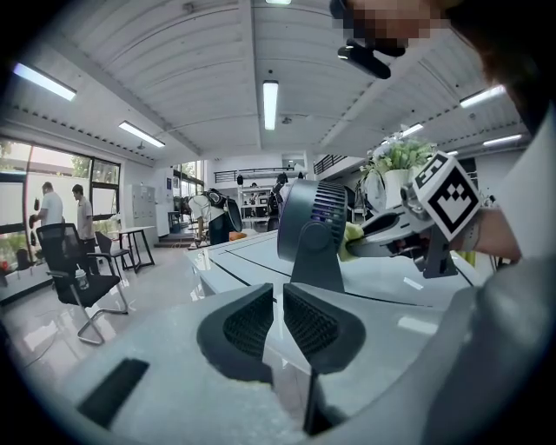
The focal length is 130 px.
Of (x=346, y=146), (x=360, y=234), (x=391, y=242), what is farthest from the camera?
(x=346, y=146)

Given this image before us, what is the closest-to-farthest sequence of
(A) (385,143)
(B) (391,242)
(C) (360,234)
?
(B) (391,242) → (C) (360,234) → (A) (385,143)

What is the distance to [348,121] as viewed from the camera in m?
2.245

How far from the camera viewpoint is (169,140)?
241.5 centimetres

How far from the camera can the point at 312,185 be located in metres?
0.183

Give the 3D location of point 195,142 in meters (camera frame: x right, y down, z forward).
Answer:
(-2.235, -2.042, 2.896)

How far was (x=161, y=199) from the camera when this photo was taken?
3596 millimetres

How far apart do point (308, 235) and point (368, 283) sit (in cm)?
18.1

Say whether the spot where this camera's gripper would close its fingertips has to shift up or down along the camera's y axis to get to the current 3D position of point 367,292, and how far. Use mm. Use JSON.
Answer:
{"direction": "down", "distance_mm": 74}

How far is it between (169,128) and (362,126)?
4436 millimetres

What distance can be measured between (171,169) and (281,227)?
589.1 cm

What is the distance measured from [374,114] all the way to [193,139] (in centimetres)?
434.4

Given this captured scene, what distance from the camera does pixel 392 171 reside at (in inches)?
12.10

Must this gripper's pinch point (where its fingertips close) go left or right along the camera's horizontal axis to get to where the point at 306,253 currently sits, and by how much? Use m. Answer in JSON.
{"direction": "right", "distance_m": 0.025}

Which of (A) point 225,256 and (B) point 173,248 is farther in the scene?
(B) point 173,248

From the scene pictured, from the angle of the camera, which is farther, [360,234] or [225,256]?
[225,256]

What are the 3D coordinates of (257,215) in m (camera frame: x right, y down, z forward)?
(-0.597, -0.082, 3.763)

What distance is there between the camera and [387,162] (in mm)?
303

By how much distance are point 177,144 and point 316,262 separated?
423.4 cm

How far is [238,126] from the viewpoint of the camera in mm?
2597

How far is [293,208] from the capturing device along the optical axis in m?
0.168

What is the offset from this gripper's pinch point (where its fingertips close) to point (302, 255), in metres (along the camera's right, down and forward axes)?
(0.021, -0.009, 0.041)

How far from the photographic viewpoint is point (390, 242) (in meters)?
0.139

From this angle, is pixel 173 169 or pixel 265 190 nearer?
pixel 265 190

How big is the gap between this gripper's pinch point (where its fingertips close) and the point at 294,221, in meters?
0.075

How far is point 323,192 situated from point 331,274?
0.106 m

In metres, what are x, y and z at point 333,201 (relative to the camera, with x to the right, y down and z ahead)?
(0.072, -0.022, 0.163)
